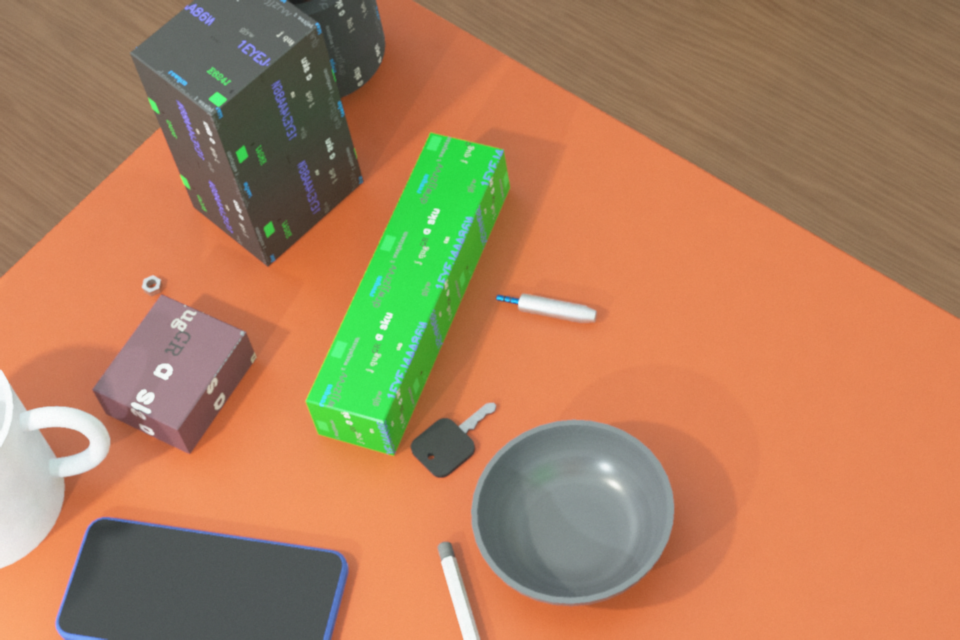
1. Please report the distance between the lens and the box @ column 251, row 118. Reply in plain English.
That's 100.5cm.
2. How far does the plug @ column 552, row 308 lie from the point of view of this shot? Reply in plain English.
Roughly 105.1cm from the viewpoint.
3. Camera-to-mug @ column 37, row 469 range? Reply in plain English.
About 99.6cm.
4. How far apart are the box @ column 251, row 118 and the mug @ column 37, row 469 in real space, point to point? Reply in plain English.
About 21.0cm apart.
5. depth from camera for the key @ column 448, row 443
Reply in plain English.
Estimated at 102.1cm.
6. What's the as-the-crow-flies distance from the plug @ column 552, row 308 to point column 917, row 47? Reply in plain English.
Roughly 125.6cm.
7. How far back from the lens is point column 261, row 515? Reply in plain English.
101.5cm, roughly.
